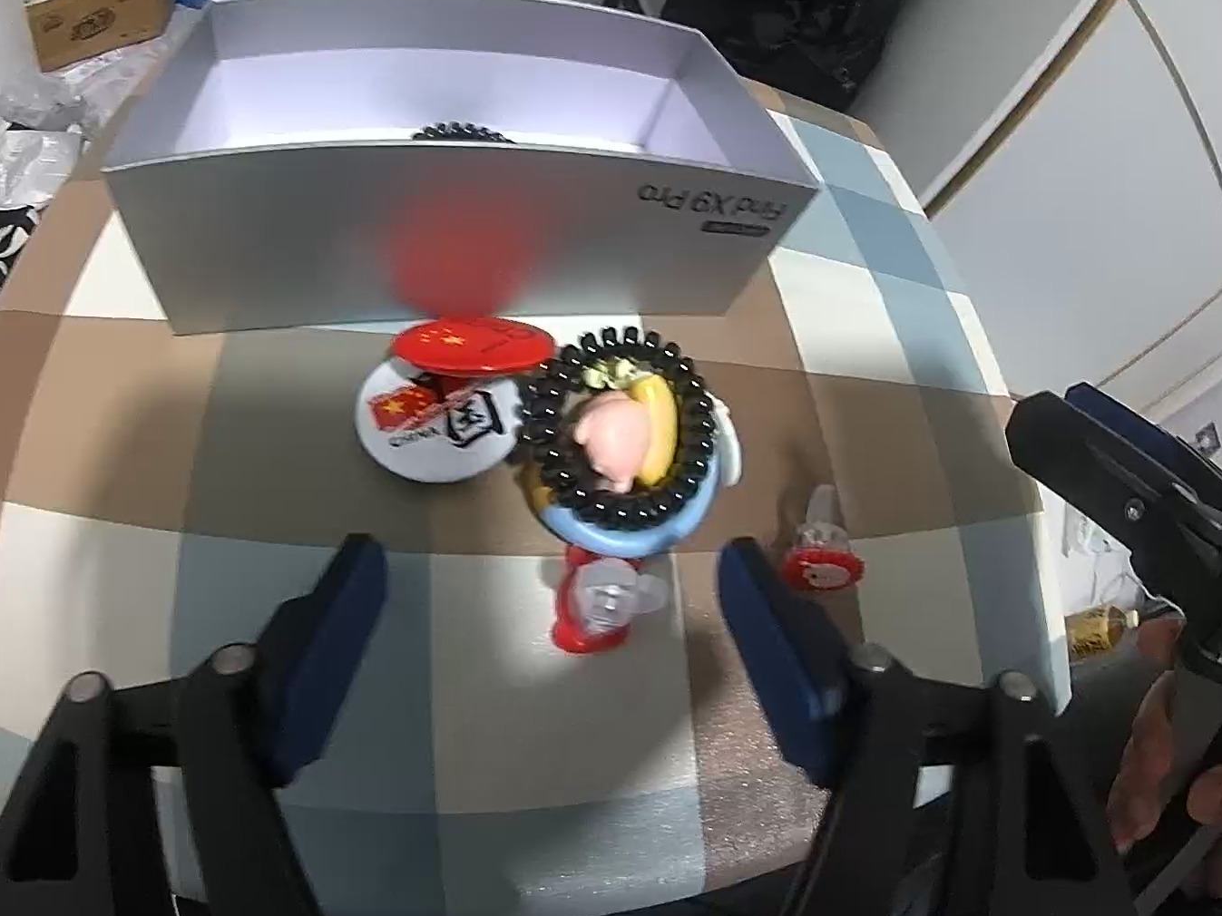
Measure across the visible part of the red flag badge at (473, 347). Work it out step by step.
Real size ≈ 4.0 cm
Endpoints: (391, 347), (554, 347)
Size in the image = 554 - 391 = 163 px
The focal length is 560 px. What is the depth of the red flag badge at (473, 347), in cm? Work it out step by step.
Distance from the camera = focal length · real size / size in the image = 560 · 4.0 / 163 = 13.7 cm
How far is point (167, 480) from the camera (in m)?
0.117
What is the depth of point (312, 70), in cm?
15.9
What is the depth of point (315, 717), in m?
0.070
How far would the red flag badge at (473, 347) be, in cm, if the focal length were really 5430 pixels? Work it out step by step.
Distance from the camera = focal length · real size / size in the image = 5430 · 4.0 / 163 = 133.3 cm
